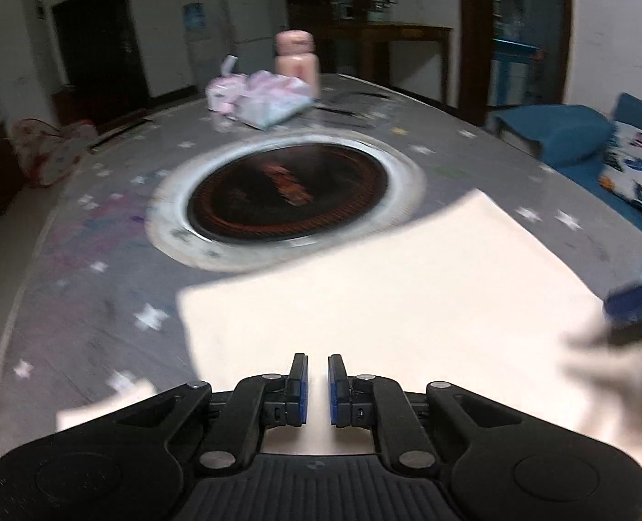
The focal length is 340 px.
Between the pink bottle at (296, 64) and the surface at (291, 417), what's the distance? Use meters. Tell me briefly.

Close to 0.640 m.

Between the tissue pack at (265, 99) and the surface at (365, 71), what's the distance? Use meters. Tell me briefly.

Close to 1.722 m.

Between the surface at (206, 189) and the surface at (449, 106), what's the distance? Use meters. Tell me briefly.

Close to 2.446 m.

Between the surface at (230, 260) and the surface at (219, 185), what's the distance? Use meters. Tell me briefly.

Close to 0.154 m.

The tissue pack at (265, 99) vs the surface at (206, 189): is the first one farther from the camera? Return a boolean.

True

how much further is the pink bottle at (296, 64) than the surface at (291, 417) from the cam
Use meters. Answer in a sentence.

I'd say 0.478 m.

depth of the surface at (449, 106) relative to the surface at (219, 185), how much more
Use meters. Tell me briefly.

1.882 m behind.

